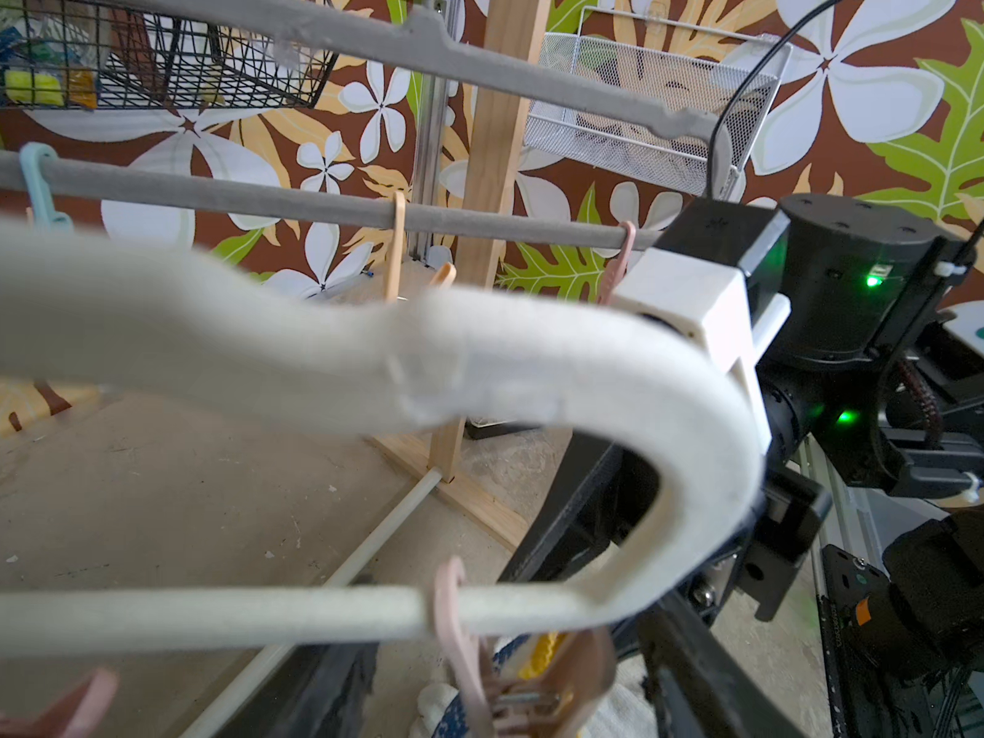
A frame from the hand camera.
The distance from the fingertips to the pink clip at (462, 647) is 0.027 m.
